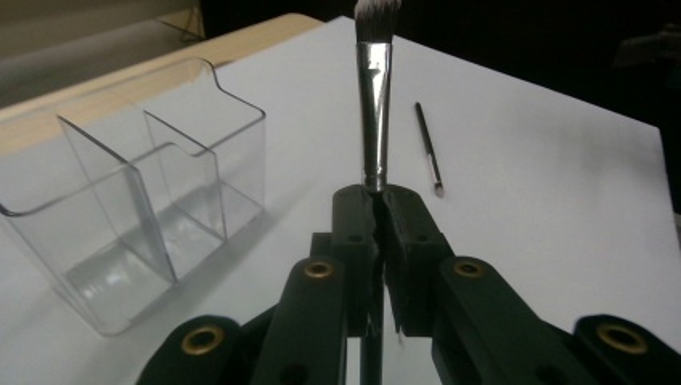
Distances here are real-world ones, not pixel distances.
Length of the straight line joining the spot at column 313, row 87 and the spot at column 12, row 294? approximately 32.3 cm
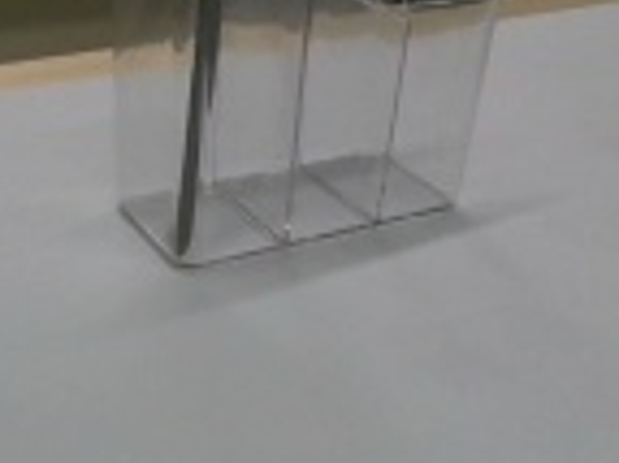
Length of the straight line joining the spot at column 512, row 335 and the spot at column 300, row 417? approximately 8.5 cm
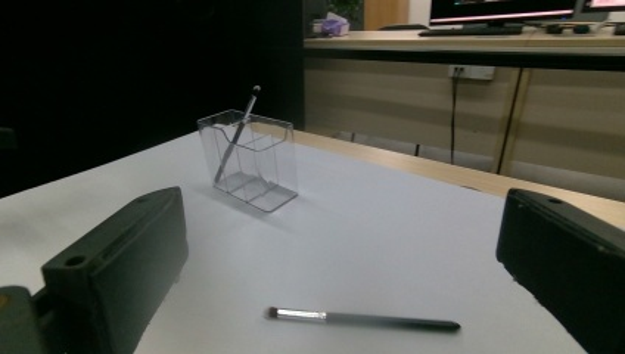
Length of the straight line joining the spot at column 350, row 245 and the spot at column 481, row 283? approximately 12.5 cm
